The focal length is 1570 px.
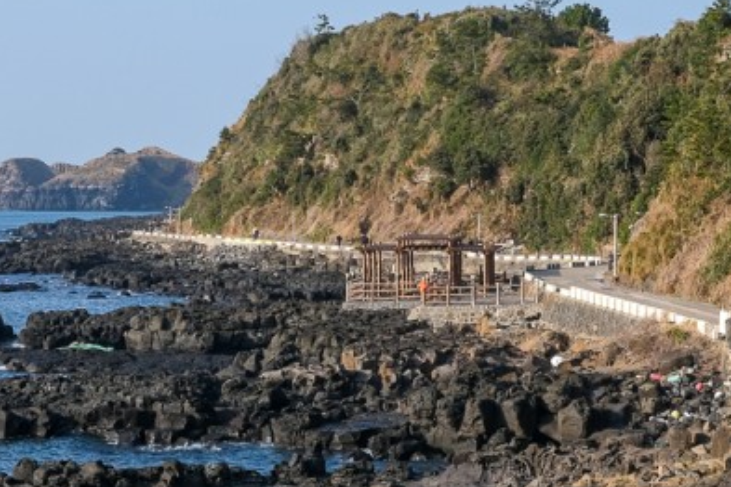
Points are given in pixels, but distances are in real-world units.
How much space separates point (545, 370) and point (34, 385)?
16018mm

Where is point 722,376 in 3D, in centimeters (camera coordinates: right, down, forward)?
(901, 337, 3966)

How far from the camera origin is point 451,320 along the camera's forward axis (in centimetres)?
6203

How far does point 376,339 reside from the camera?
55.8 metres

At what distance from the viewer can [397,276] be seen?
74004mm

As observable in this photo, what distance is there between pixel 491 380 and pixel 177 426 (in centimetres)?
918

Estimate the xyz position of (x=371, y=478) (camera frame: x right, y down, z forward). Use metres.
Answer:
(0.13, 5.26, 34.89)

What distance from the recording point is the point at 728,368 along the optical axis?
3958 cm

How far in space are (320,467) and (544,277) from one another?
3397 cm

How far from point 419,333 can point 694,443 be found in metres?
27.1

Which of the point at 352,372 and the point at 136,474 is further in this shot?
the point at 352,372

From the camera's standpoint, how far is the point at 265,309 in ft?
233

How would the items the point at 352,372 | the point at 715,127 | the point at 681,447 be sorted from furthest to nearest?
the point at 715,127
the point at 352,372
the point at 681,447

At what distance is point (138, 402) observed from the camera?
145 ft

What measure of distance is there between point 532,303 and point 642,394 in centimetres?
2338

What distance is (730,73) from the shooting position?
72.5 metres

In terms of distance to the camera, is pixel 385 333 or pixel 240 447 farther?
pixel 385 333

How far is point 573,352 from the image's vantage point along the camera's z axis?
50.5m

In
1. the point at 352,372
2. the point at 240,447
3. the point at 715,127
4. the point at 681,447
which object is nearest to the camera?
the point at 681,447

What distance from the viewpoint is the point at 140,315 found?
68.0 meters

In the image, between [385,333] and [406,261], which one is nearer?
[385,333]

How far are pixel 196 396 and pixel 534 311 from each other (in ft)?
62.6

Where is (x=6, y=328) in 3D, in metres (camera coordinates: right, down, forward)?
(-15.96, 3.77, 69.60)
